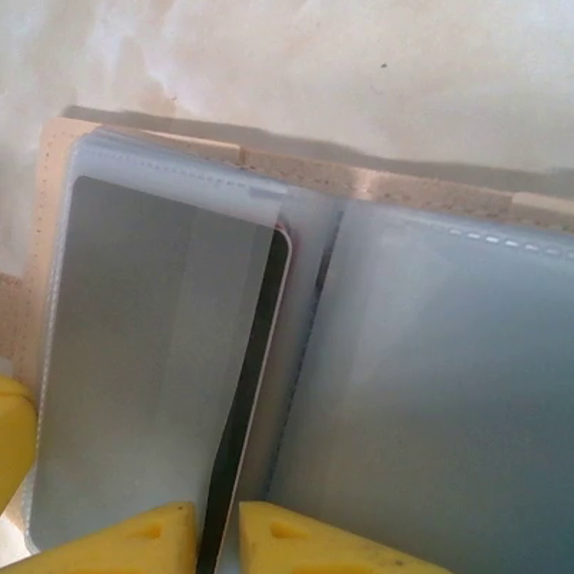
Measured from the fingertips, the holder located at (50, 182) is 3.5 inches away.
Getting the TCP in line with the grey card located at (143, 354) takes 0.5 inches left and 0.9 inches up.
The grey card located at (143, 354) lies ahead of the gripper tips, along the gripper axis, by 0.8 inches.
